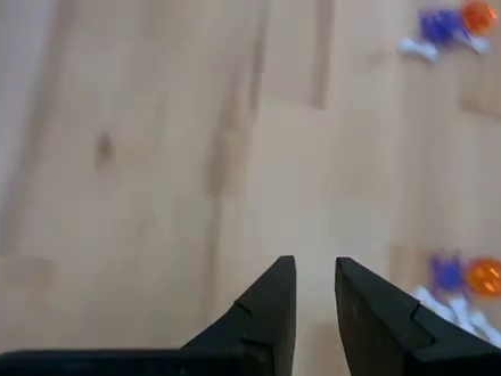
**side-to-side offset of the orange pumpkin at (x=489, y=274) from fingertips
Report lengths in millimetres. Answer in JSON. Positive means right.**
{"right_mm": 110}

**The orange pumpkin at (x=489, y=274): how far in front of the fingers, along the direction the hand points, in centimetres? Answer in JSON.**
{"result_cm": 9.3}

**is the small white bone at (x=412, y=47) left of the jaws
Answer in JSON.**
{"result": false}

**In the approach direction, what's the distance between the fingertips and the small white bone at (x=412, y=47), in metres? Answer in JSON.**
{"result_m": 0.169}

